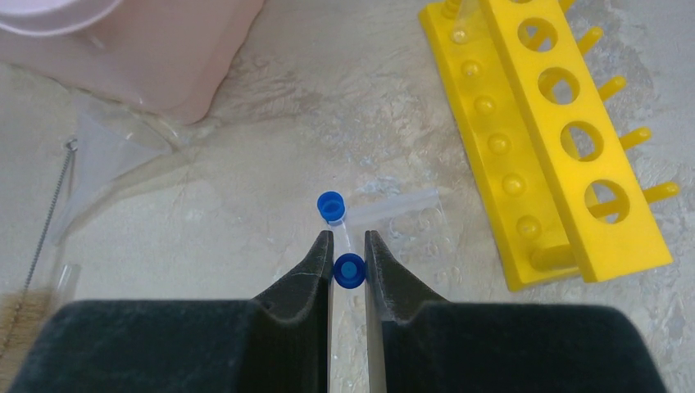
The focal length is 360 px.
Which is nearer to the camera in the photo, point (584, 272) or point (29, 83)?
point (584, 272)

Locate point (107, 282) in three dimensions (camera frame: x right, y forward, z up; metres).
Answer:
(-0.170, 0.243, -0.055)

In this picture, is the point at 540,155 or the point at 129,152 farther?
the point at 129,152

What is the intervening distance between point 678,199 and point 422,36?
0.233 m

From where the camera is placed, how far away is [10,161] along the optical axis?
0.263 m

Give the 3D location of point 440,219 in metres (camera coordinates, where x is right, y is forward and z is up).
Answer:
(0.062, 0.258, -0.012)

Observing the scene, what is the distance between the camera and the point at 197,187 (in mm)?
261

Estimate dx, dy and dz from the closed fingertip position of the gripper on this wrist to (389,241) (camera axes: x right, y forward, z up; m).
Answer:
(0.027, 0.104, -0.013)

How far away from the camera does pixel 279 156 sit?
0.877 ft

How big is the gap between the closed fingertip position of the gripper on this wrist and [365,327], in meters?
0.113

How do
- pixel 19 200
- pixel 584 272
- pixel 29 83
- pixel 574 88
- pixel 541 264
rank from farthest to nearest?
pixel 29 83 > pixel 19 200 > pixel 541 264 > pixel 574 88 > pixel 584 272

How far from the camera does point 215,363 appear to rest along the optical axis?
31mm

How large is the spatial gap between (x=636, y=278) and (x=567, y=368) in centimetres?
28.7

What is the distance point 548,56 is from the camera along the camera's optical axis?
18.6 centimetres

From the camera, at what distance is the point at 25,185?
25.9 centimetres

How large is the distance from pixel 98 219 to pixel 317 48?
0.689 feet

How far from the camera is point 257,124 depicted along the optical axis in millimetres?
274

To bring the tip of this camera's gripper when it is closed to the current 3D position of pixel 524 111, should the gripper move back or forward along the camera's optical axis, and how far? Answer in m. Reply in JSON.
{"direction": "forward", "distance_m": 0.035}

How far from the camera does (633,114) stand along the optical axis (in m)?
0.280

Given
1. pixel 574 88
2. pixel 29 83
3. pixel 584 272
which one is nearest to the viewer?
pixel 584 272

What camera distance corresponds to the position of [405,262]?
0.250 m

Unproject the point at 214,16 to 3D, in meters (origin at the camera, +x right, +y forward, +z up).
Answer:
(-0.090, 0.226, 0.119)

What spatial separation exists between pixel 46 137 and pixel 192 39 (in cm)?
15.8

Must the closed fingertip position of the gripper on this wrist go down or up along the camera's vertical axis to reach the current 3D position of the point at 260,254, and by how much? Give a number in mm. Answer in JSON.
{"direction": "down", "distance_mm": 21}

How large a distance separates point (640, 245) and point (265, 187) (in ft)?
0.731

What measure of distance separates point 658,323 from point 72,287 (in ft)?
1.325
